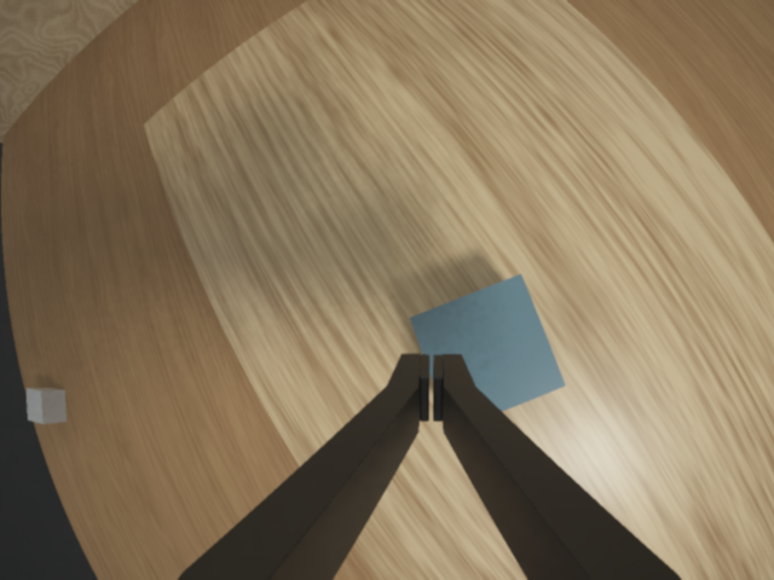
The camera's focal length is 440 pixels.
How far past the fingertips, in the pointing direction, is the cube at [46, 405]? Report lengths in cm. That'd be 13.5 cm.
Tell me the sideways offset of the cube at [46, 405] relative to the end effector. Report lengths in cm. Probably 34.6 cm to the left.
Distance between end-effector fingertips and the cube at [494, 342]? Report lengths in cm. That's about 9.1 cm.
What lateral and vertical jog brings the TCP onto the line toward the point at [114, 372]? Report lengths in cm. Roughly 26.6 cm to the left and 8.1 cm down.
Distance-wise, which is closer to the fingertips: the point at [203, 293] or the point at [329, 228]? Closer one's the point at [329, 228].
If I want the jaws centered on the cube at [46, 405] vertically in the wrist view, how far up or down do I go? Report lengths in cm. Around 11.0 cm down, I think.
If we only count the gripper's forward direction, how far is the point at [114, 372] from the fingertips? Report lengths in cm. Around 16.1 cm to go.
